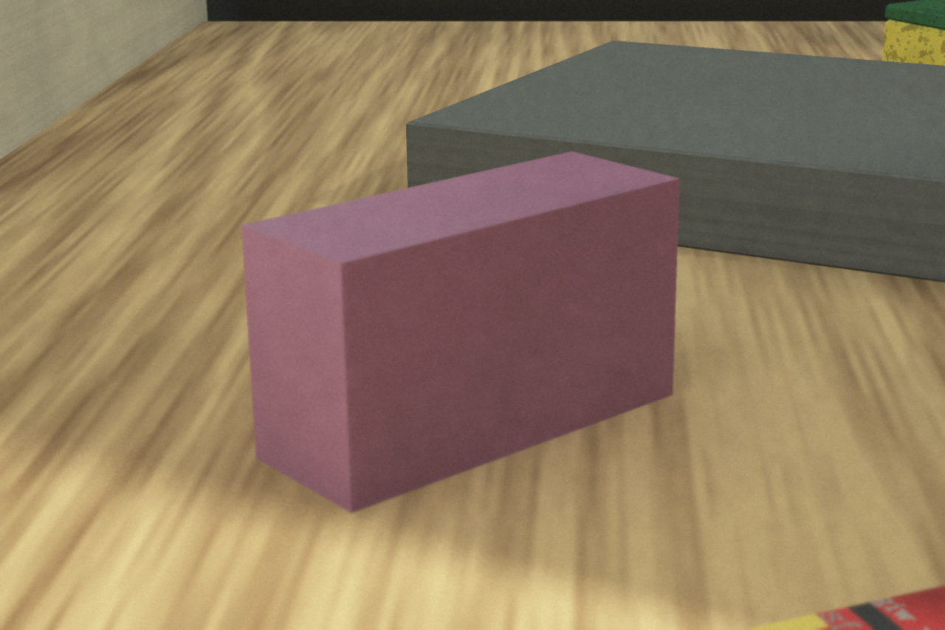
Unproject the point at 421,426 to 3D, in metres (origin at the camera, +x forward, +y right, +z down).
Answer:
(0.300, -0.010, 0.021)

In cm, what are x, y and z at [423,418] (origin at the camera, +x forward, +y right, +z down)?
(29.9, -0.9, 1.9)

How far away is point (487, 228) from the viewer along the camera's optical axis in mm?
298

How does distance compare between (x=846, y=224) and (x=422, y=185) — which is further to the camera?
(x=846, y=224)

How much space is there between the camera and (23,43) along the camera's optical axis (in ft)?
1.883

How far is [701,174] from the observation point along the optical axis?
43.6 centimetres

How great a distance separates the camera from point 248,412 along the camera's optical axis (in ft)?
1.112

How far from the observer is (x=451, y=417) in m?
0.304

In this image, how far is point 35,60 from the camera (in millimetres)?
587

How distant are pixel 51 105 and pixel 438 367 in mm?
353

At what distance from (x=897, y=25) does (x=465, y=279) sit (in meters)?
0.412

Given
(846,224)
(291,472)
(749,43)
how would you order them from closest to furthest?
1. (291,472)
2. (846,224)
3. (749,43)

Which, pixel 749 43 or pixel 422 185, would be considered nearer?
pixel 422 185

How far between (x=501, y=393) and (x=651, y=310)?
0.138 feet

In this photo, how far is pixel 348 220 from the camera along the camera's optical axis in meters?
0.303

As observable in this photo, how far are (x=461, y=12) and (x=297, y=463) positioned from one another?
0.587 metres

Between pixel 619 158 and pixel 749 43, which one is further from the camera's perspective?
pixel 749 43

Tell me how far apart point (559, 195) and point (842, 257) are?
5.28 inches

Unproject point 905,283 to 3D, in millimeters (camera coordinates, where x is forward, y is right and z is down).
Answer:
(414, 112, -8)

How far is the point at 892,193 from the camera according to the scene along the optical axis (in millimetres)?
413

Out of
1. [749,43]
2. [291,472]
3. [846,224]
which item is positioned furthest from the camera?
[749,43]

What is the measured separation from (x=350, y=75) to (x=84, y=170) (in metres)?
0.178

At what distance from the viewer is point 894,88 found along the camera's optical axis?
20.16 inches
